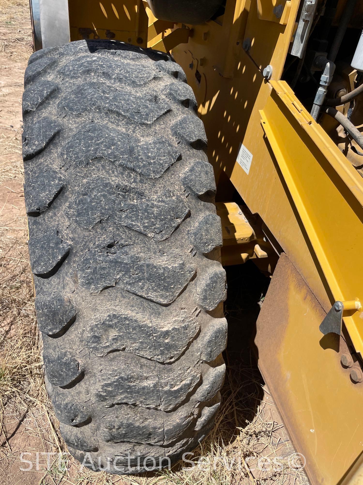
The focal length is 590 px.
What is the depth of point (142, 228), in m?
1.711
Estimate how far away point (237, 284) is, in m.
3.033
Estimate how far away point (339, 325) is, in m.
1.768
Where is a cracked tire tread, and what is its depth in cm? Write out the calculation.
Pixel: (124, 253)
Opposite edges: (101, 40), (144, 468)
Size in pixels = sqrt((144 - 101)^2 + (468 - 40)^2) = 430 px
Actual size ≈ 127.7 cm
Depth = focal length * actual size / size in pixels = 590 * 127.7 / 430 = 175.2 cm
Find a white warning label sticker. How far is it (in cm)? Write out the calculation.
Pixel: (244, 158)
Opposite edges: (241, 143), (247, 174)
Size in pixels = sqrt((247 - 241)^2 + (174 - 143)^2) = 32 px
Actual size ≈ 12.3 cm
Depth = focal length * actual size / size in pixels = 590 * 12.3 / 32 = 226.8 cm
